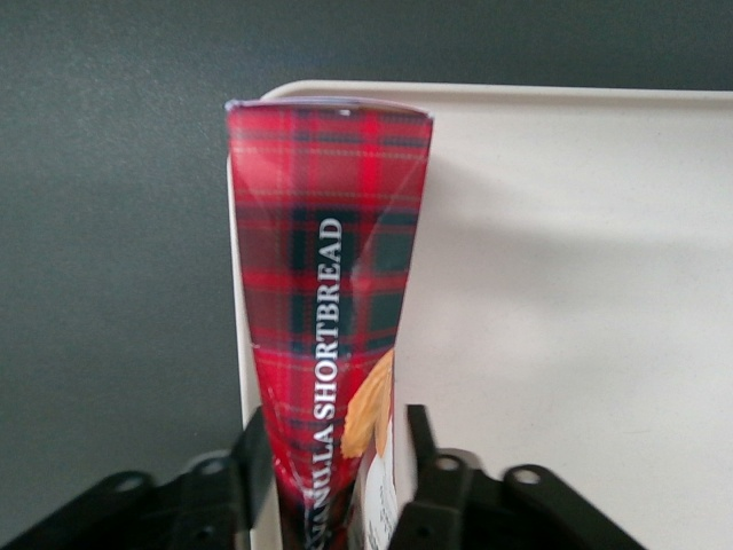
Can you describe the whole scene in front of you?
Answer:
A red tartan package labelled as shortbread stands out between my two black gripper fingers. Behind it is an off-white tray with a raised rim and a rounded corner, and nothing else can be seen in the visible part of it. The tray rests on a plain dark grey surface.
depth of the red cookie box located at 326,285
No need to be exact. Write numbers in words.
Answer:
eight centimetres
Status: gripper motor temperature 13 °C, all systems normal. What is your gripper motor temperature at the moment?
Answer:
My gripper motor temperature is 13 °C.
quick q: the off-white tray located at 573,285 under 9 centimetres from the cam?
Answer:
no
At what distance from the camera does pixel 345,391 appear? No need to be exact. Write numbers in words.
Answer:
nine centimetres
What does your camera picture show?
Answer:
It shows a red plaid shortbread package between black gripper fingers, above an off-white tray on a dark grey surface.
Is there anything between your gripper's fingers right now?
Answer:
Yes, a red tartan package of shortbread is between my gripper's fingers.
